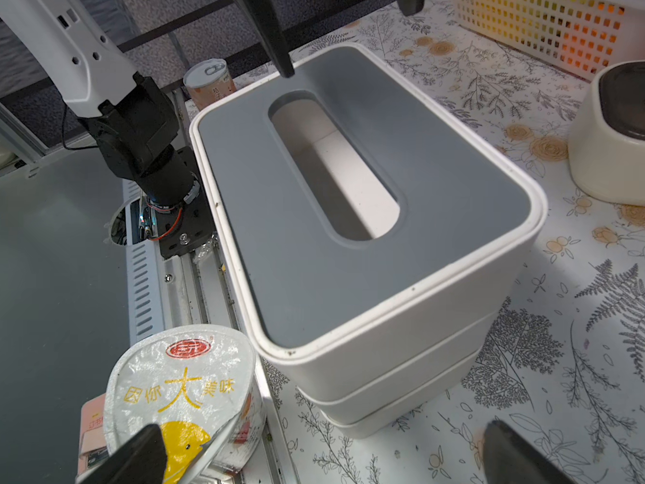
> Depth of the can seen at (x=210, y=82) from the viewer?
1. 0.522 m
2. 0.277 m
1.
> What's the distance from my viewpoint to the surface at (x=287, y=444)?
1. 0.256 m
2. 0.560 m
1.
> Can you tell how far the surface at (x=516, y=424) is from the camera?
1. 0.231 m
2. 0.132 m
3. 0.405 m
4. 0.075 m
1.
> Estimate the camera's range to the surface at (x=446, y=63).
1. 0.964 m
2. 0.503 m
2.
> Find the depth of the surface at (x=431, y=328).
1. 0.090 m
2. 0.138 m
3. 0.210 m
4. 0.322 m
2.
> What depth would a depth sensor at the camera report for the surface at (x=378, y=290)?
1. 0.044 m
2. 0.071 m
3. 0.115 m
3.
